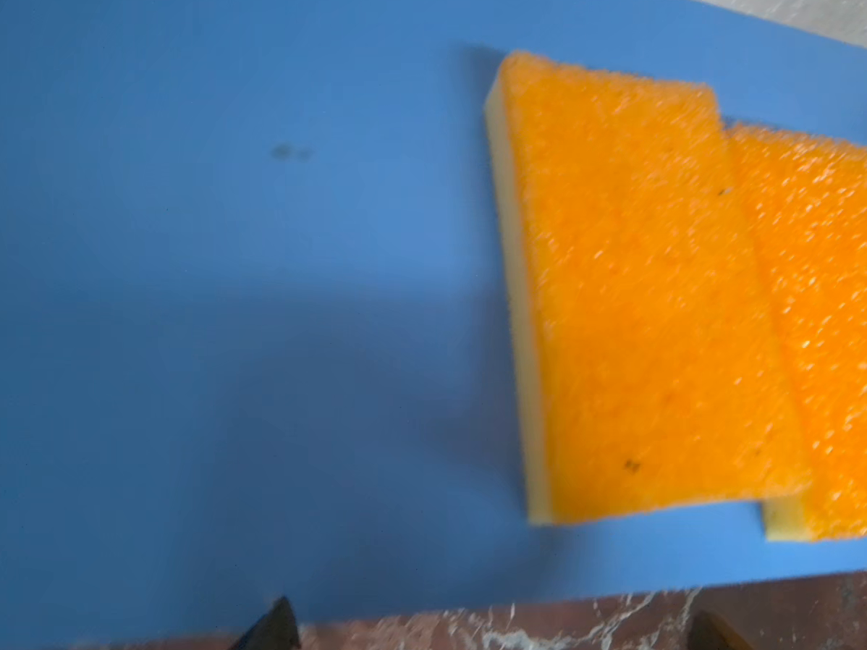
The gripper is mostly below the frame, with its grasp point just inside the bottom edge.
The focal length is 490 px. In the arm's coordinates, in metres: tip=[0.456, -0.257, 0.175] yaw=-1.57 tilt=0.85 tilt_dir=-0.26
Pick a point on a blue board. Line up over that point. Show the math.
Blue board: pixel (100, 232)
Going straight down, the gripper lands at: (463, 631)
Offset right in the picture ≈ -0.088 m
Offset up in the picture ≈ 0.080 m
Picture right, in the arm's axes = (cos(yaw), sin(yaw)) = (cos(-1.57), sin(-1.57)) = (0.001, -1.000)
Picture up, in the arm's axes = (-sin(yaw), cos(yaw)) = (1.000, 0.001)
Move = offset right × picture right + offset up × picture up = -0.088 × (0.001, -1.000) + 0.080 × (1.000, 0.001) = (0.080, 0.088) m
Goal = tip + move = (0.456, -0.257) + (0.080, 0.088) = (0.536, -0.169) m
Length of the move = √(0.080² + 0.088²) = 0.119 m
Lined up to begin with (within 0.02 m)? 0.119 ≥ 0.02, so no
